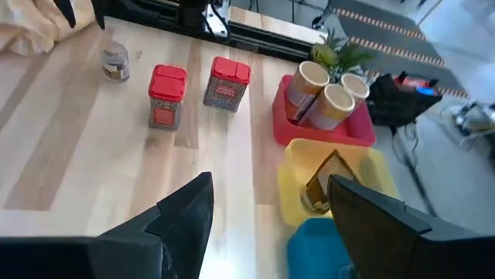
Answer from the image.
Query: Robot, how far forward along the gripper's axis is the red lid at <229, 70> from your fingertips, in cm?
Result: approx. 34.8 centimetres
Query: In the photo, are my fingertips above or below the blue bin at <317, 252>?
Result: above
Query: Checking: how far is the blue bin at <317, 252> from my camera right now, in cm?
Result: approx. 38.5 centimetres
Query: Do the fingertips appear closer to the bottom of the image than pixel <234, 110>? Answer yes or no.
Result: yes
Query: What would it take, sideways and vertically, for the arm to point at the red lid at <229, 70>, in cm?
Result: left by 4.8 centimetres, up by 2.1 centimetres
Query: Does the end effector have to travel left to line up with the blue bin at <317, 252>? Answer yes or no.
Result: no
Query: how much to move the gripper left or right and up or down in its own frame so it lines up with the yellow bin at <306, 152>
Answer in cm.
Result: right by 8.7 centimetres, down by 11.6 centimetres
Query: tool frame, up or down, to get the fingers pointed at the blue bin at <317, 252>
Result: down
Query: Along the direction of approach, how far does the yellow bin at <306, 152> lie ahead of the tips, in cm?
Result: approx. 31.2 centimetres
